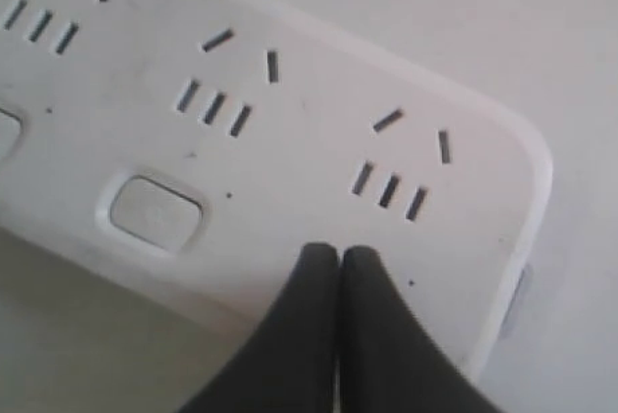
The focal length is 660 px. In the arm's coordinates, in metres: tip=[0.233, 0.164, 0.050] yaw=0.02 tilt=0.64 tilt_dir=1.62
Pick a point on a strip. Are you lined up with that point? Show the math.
Strip: pixel (241, 120)
Going straight down, the gripper lands at: (343, 333)
Error right in the picture ≈ -0.022 m
Error up in the picture ≈ 0.042 m
Picture right, in the arm's axes = (cos(yaw), sin(yaw)) = (cos(0.02), sin(0.02)) = (1.000, 0.020)
Picture up, in the arm's axes = (-sin(yaw), cos(yaw)) = (-0.020, 1.000)
Move = error right × picture right + error up × picture up = -0.022 × (1.000, 0.020) + 0.042 × (-0.020, 1.000) = (-0.023, 0.042) m
Target = tip + move = (0.233, 0.164) + (-0.023, 0.042) = (0.210, 0.206) m
Distance to move = √((-0.023)² + 0.042²) = 0.048 m
Lined up (within 0.02 m)? 0.048 ≥ 0.02, so no
